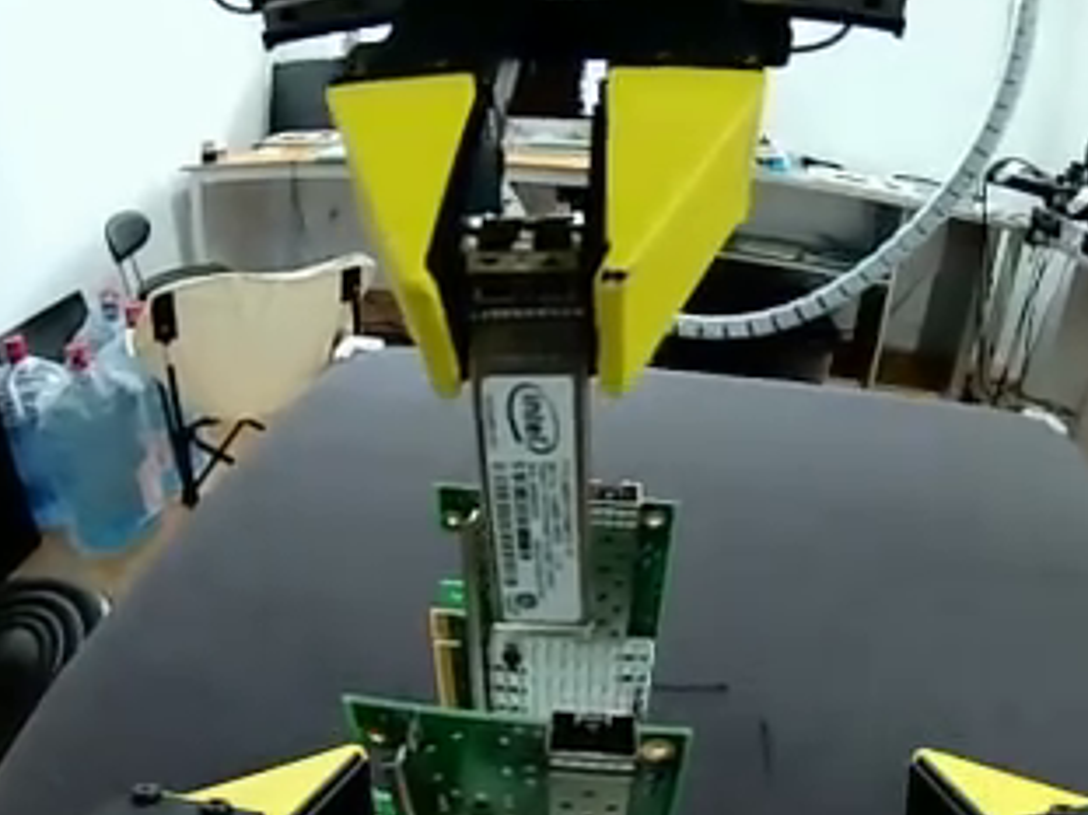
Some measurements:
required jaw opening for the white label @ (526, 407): 1.2 cm
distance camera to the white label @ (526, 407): 8.5 cm
